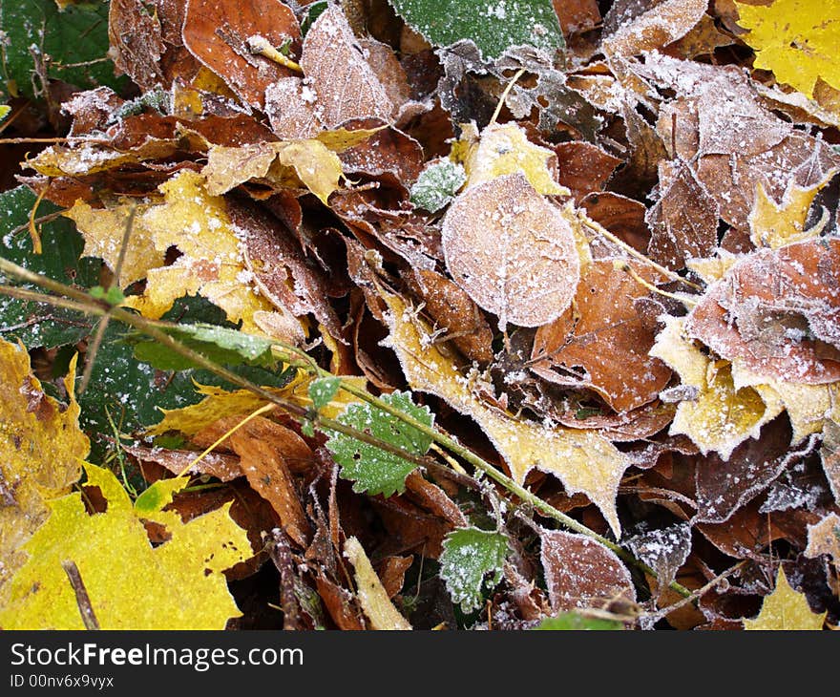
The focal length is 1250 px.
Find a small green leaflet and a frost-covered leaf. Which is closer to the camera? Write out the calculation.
Small green leaflet: pixel (206, 347), depth ≈ 40.7 cm
Frost-covered leaf: pixel (502, 427), depth ≈ 46.8 cm
Compare the depths: 40.7 < 46.8
Closer: small green leaflet
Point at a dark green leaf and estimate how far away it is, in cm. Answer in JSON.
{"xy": [375, 458], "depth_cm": 44.4}
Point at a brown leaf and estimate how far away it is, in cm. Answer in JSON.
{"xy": [512, 250], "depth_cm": 48.2}
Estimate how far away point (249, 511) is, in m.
0.476
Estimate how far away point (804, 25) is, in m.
0.570
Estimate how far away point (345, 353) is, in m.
0.484
